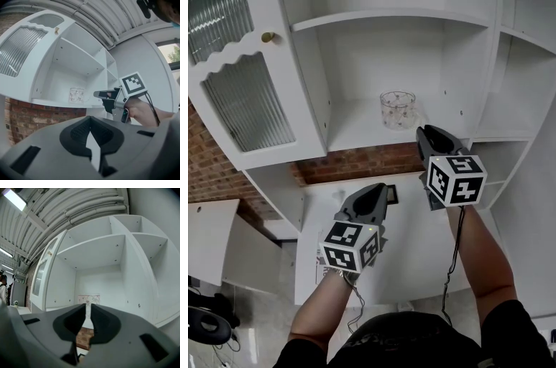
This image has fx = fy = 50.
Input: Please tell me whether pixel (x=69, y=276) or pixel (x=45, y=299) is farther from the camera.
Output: Pixel (x=69, y=276)
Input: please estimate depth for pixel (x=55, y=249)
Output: Approximately 0.283 metres
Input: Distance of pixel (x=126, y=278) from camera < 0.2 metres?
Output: No
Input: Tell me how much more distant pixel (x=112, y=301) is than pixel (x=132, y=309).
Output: Approximately 0.143 metres
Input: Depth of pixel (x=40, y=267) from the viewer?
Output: Approximately 0.315 metres
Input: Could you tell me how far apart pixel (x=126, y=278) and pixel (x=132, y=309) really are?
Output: Approximately 0.161 metres
